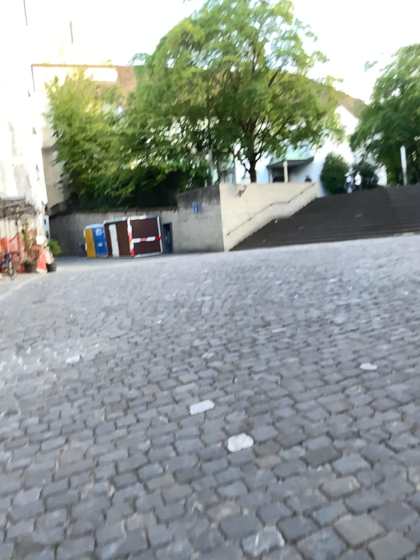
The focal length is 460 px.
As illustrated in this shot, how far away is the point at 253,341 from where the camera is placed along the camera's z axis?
4543 millimetres

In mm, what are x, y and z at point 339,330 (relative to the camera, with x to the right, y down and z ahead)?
(1275, 554, 4559)

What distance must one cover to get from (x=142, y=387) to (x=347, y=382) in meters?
1.54

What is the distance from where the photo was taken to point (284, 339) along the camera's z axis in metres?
4.50

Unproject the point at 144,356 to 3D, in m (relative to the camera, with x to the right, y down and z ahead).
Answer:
(-0.62, 0.79, 4.46)

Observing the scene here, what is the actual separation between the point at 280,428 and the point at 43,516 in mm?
1291

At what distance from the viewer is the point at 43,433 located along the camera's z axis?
3014 millimetres

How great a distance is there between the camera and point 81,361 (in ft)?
15.5

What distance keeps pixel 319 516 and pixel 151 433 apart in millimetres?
1230

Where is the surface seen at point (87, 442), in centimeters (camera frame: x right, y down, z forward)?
(-74, 102, 281)

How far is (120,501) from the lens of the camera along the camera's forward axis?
7.11ft

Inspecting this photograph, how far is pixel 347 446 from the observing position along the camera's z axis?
236 cm

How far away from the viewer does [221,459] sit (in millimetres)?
2408

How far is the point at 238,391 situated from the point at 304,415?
62 cm

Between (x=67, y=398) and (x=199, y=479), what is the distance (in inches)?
67.8

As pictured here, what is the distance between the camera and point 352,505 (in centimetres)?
192

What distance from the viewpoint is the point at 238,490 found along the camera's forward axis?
2.13m
